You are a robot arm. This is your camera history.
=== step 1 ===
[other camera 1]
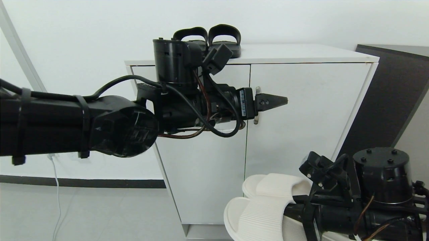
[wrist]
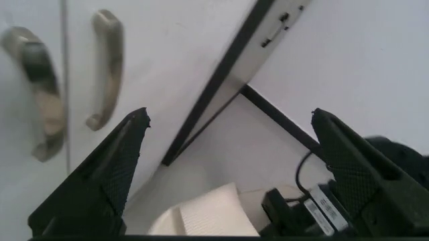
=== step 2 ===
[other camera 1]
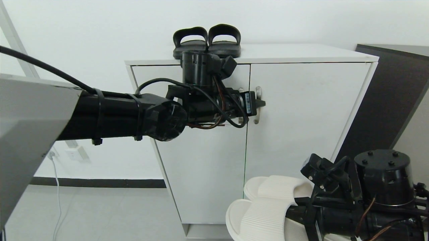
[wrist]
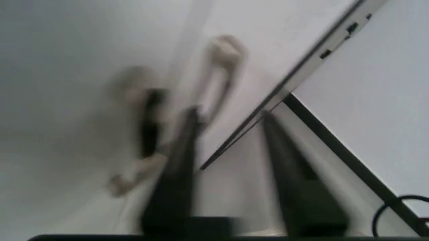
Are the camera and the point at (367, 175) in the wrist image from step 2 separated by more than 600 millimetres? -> yes
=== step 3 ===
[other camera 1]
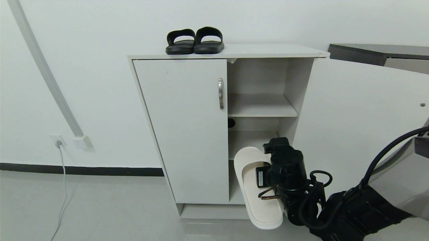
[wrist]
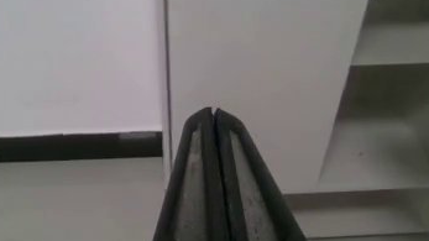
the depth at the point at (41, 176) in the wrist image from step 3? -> The point at (41, 176) in the wrist image from step 3 sits about 656 millimetres away.
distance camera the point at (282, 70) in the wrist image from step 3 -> About 418 millimetres from the camera.
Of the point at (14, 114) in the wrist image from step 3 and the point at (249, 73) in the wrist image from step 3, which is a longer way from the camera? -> The point at (14, 114) in the wrist image from step 3 is more distant.
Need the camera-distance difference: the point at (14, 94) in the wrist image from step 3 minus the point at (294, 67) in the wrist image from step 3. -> That's about 192 millimetres.
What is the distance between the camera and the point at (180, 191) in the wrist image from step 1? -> 786 millimetres.
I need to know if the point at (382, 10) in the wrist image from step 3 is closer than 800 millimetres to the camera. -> yes
